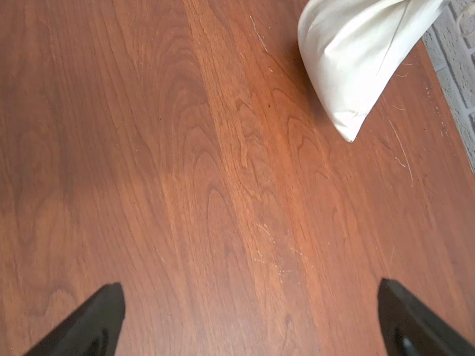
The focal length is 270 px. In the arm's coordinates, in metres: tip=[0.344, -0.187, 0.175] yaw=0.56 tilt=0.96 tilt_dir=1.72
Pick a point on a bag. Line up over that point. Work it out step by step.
Bag: pixel (376, 3)
Where the gripper would land: (157, 270)
Gap right in the image ≈ 0.155 m
Gap up in the image ≈ 0.231 m
Image right, in the arm's axes = (cos(yaw), sin(yaw)) = (cos(0.56), sin(0.56)) = (0.847, 0.531)
Image up, in the arm's axes = (-sin(yaw), cos(yaw)) = (-0.531, 0.847)
Move = gap right × image right + gap up × image up = 0.155 × (0.847, 0.531) + 0.231 × (-0.531, 0.847) = (0.009, 0.278) m
Target = tip + move = (0.344, -0.187) + (0.009, 0.278) = (0.353, 0.091) m
Distance to move = √(0.009² + 0.278²) = 0.278 m
Lined up to begin with (within 0.02 m)? 0.278 ≥ 0.02, so no
